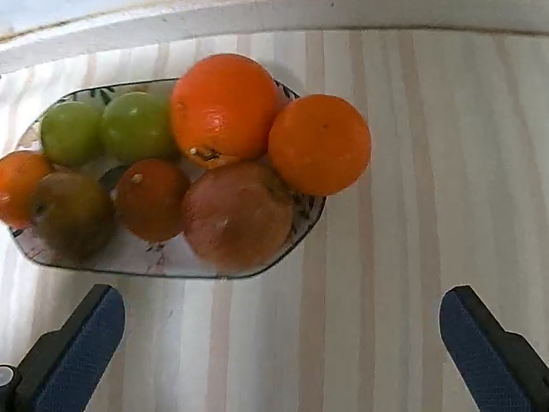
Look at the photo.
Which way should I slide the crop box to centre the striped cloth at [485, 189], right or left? right
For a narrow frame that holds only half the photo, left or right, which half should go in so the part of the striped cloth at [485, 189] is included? right
